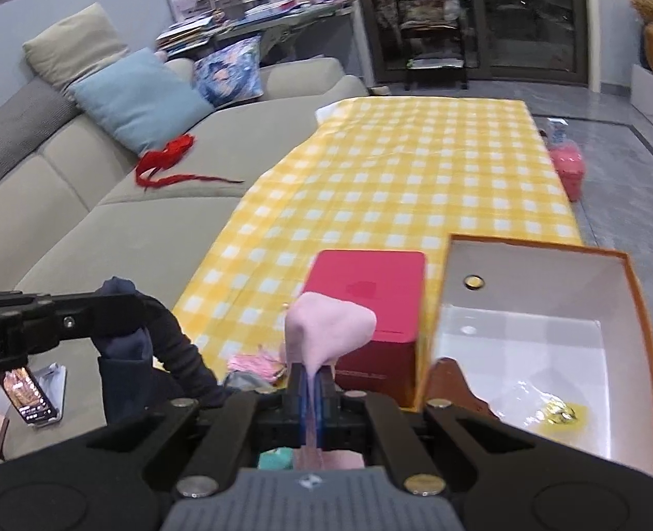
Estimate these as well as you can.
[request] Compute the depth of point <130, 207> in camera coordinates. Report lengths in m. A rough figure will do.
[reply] Its depth is about 0.92 meters.
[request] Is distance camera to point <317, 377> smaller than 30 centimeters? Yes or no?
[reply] Yes.
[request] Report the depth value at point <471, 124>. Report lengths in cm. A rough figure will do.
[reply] 86 centimeters from the camera.
